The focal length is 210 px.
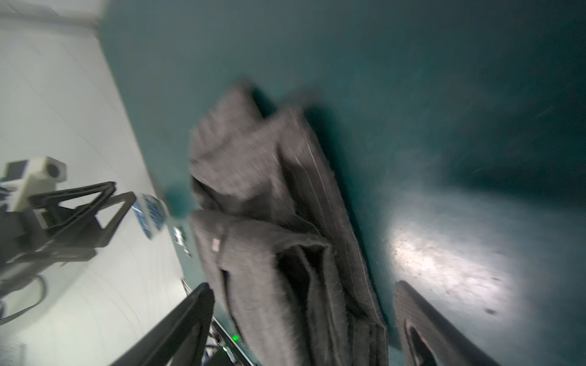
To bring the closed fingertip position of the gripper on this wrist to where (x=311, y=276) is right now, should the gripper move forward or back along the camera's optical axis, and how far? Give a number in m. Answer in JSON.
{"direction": "forward", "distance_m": 0.045}

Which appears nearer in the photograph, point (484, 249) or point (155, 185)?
point (484, 249)

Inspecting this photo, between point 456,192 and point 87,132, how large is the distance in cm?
74.2

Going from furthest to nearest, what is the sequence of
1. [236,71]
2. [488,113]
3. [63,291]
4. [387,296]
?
[63,291] > [236,71] > [387,296] > [488,113]

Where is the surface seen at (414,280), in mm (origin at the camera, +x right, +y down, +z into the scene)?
(78, 64, 139)

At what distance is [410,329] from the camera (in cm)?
8.2

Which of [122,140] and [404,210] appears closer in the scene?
[404,210]

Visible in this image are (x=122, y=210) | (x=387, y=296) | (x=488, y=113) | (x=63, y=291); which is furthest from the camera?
(x=63, y=291)

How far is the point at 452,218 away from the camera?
0.113m

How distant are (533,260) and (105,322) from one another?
909 millimetres

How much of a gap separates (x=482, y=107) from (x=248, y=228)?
0.518 ft

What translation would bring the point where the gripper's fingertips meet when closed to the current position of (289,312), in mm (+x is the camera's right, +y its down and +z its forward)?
(-5, 31, 39)

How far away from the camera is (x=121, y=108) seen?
1.798 feet

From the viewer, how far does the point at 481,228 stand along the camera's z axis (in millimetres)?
106

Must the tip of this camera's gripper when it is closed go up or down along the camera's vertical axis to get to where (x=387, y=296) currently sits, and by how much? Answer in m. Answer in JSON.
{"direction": "down", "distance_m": 0.035}

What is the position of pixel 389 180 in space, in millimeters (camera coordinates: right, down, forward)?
(57, 1, 129)

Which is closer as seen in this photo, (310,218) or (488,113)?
(488,113)

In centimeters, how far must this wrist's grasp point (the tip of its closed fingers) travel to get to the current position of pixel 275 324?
6.4

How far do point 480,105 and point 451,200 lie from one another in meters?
0.045

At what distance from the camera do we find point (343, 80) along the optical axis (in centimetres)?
13.0

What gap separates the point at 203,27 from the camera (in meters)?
0.209

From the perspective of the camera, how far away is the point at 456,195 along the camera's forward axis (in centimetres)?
10.9

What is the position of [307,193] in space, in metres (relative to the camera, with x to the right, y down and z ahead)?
(0.007, 0.011, 0.159)

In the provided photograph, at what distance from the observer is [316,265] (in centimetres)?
14.3

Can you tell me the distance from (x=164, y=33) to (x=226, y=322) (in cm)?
55.6

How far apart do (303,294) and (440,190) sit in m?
0.105

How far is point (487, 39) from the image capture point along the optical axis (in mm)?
85
